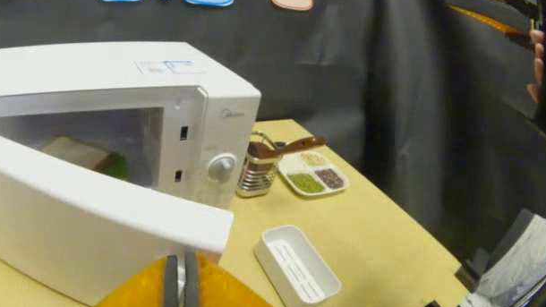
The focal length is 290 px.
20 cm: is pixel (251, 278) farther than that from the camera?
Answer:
Yes
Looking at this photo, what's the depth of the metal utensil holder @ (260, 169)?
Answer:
55.2 cm
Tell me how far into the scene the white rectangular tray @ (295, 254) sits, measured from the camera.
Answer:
47.6 cm
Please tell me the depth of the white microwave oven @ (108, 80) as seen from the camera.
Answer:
28.5 cm
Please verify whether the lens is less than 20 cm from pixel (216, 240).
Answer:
Yes
